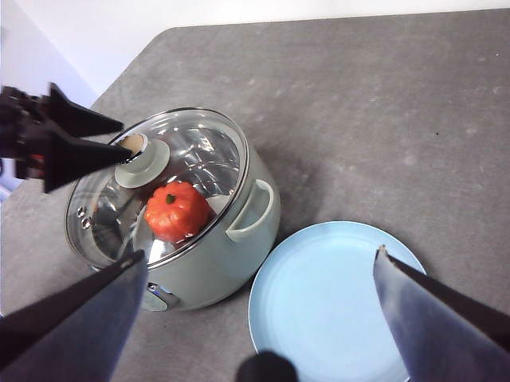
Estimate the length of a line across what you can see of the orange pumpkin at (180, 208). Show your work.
Actual size ≈ 7.4 cm
Edge pixels: (151, 229), (200, 195)
Apparent size = sqrt((200 - 151)^2 + (229 - 195)^2) = 60 px
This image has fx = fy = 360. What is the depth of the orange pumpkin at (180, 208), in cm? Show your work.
Distance = focal length * actual size / apparent size = 360 * 7.4 / 60 = 44.4 cm
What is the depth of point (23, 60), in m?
1.369
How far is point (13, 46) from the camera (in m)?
1.330
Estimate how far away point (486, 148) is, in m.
0.458
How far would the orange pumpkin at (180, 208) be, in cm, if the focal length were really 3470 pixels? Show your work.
Distance = focal length * actual size / apparent size = 3470 * 7.4 / 60 = 428.0 cm
